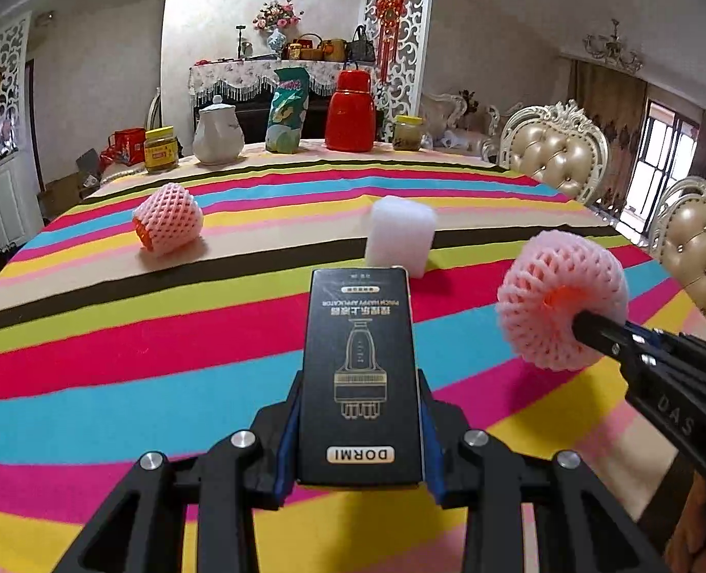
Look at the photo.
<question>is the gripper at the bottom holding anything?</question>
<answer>yes, it's holding a black box with dormi printed on it.</answer>
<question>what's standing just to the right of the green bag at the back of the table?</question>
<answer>a red thermos</answer>
<question>Of the white jug @ (219, 131) and the red thermos @ (352, 111), which sits deeper in the scene?</question>
<answer>The red thermos</answer>
<question>Distance of the green bag @ (288, 111) relative to the yellow-lidded jar @ (159, 150)? In cm, please. A rough figure will do.</question>
<answer>33 cm</answer>
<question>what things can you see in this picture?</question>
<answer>black box, foam-netted items, white block, jars, white pot, green bag, red thermos, striped tablecloth, chairs, flowers</answer>
